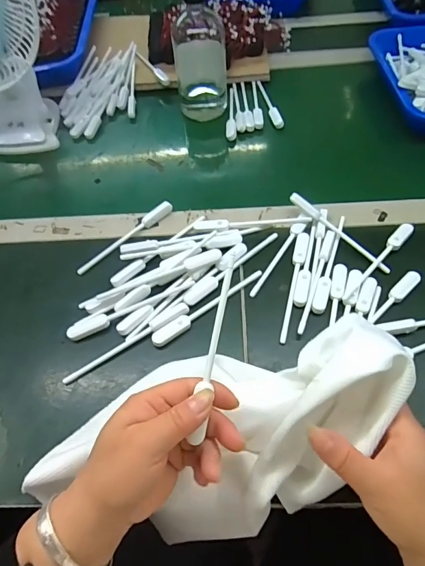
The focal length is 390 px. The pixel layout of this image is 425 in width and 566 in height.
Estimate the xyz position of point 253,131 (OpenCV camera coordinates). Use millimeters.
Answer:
(65, -239, 613)

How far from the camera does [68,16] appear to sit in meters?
0.80

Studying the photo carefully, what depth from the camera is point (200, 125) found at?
669 millimetres

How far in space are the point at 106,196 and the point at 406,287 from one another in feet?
1.34

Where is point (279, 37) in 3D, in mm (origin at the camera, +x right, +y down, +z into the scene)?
(123, -453, 720)

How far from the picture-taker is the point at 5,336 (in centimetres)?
42.1

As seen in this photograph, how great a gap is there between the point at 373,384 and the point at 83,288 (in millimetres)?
322

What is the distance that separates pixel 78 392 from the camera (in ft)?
1.25

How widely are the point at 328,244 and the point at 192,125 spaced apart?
1.166 ft

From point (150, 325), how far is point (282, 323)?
5.44 inches

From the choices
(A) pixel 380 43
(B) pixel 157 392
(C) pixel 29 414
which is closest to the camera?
(B) pixel 157 392

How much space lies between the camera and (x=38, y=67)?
62.0cm

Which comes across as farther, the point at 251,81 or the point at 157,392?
the point at 251,81

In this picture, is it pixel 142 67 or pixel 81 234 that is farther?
pixel 142 67

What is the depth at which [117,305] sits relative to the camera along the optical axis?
16.74 inches

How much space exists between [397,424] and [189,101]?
56.5 centimetres

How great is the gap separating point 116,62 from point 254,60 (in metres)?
0.25

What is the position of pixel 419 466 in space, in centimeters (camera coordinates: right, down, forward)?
(13.4, 11.9, 25.3)

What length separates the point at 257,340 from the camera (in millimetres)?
402

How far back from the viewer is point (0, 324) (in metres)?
0.43

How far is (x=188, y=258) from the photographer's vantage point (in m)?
0.43

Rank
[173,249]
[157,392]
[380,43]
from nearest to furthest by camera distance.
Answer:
[157,392]
[173,249]
[380,43]

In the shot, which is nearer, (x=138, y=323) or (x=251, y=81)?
(x=138, y=323)
